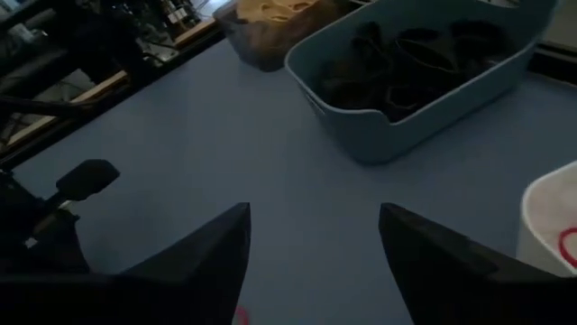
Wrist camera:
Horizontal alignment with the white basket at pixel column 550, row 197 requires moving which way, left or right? right
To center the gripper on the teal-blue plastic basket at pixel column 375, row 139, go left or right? right
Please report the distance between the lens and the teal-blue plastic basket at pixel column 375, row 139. 235 mm
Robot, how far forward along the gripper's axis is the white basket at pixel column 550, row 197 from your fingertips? 28 mm
